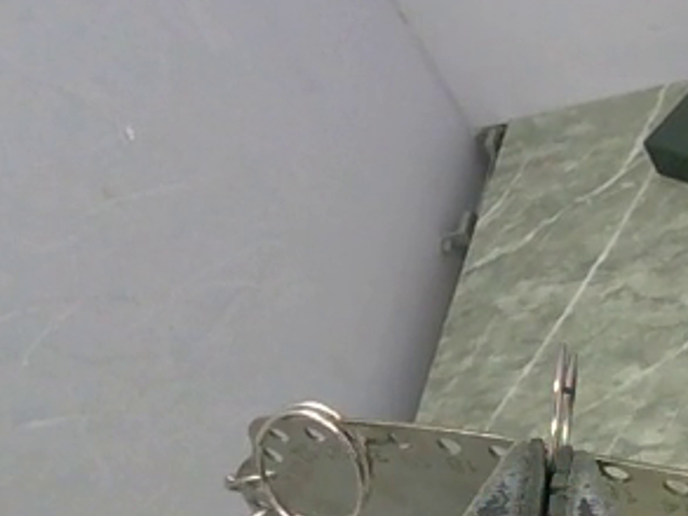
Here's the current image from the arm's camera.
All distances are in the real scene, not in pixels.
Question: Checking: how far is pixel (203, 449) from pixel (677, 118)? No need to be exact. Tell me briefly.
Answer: The distance is about 0.31 m.

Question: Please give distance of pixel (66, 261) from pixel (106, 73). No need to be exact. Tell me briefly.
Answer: That's roughly 0.09 m.

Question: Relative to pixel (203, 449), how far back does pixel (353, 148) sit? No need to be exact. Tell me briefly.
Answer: Just about 0.14 m.

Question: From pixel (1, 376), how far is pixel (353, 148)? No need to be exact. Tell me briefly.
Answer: ~0.26 m

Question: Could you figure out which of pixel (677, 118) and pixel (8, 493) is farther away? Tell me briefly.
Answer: Pixel (677, 118).

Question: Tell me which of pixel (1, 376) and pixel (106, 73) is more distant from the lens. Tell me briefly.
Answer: The more distant is pixel (106, 73).

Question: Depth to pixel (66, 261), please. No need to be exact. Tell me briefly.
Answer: It's roughly 0.44 m from the lens.

